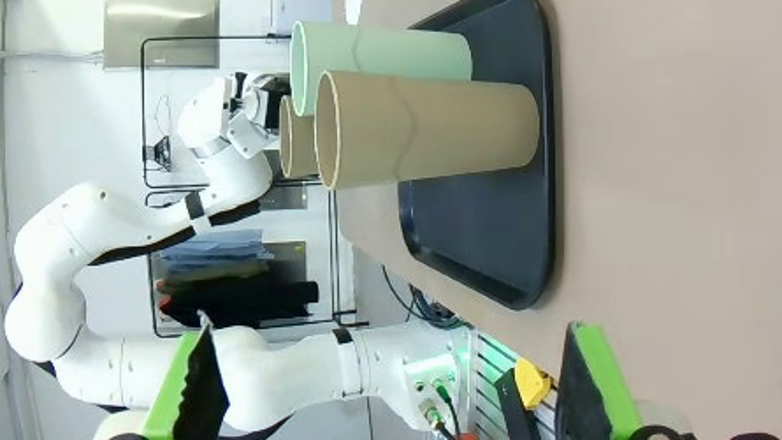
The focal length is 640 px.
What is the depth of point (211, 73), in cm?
420.3
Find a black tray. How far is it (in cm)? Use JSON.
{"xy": [482, 227], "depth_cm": 56.5}
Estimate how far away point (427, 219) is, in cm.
70.2
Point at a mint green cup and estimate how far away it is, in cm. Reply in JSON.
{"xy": [427, 55], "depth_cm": 56.3}
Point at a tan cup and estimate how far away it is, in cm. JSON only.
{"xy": [387, 129], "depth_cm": 42.6}
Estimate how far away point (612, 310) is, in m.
0.391
